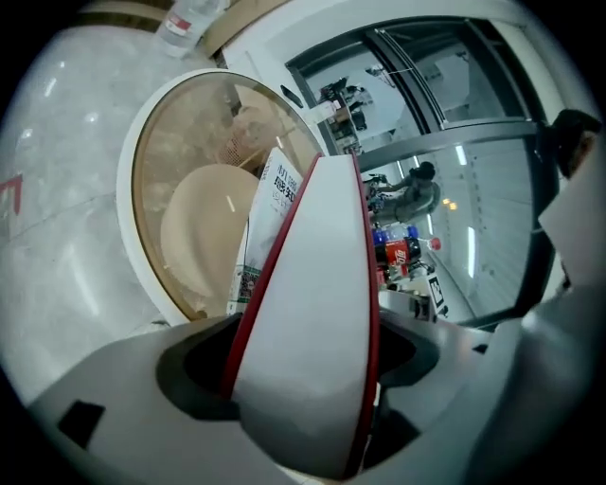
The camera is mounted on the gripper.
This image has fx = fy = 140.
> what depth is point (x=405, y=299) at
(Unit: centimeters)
Point (x=405, y=299) sits about 16.5 cm away.
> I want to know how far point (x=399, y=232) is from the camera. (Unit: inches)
13.3 in or so.
